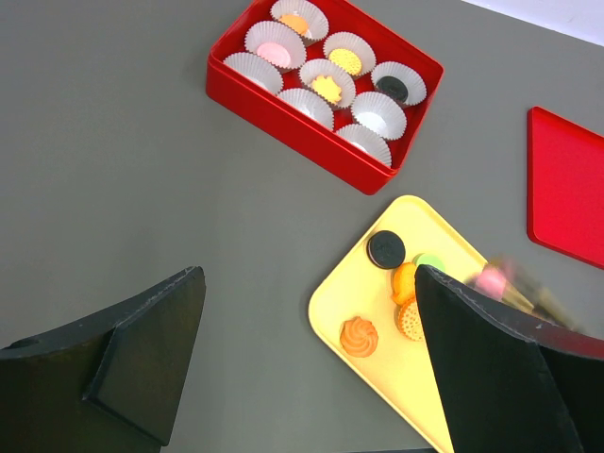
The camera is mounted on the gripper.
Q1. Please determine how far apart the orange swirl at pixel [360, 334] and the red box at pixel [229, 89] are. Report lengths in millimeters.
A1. 302 millimeters

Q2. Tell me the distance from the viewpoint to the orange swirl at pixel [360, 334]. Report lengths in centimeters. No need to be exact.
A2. 38 centimeters

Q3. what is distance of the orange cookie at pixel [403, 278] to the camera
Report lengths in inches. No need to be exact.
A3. 16 inches

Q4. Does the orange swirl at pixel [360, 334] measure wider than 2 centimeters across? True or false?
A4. True

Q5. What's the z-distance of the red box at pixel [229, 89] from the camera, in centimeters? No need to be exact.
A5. 41 centimeters

